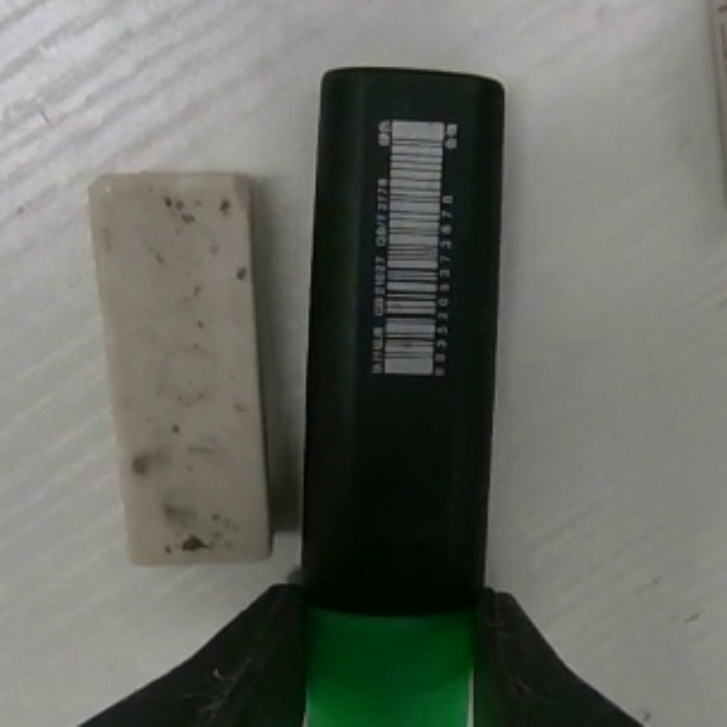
What depth does the camera see the green-capped black marker at? In cm, please.
=> 11.9 cm
Please estimate the real-world length of the speckled grey rectangular eraser, taking its longest visible dimension. In cm, please.
=> 5.2 cm
Compute the depth of the speckled grey rectangular eraser in camera coordinates. In cm, please.
=> 12.1 cm
Give your best guess for how wide the speckled grey rectangular eraser is. In cm, please.
=> 2.0 cm
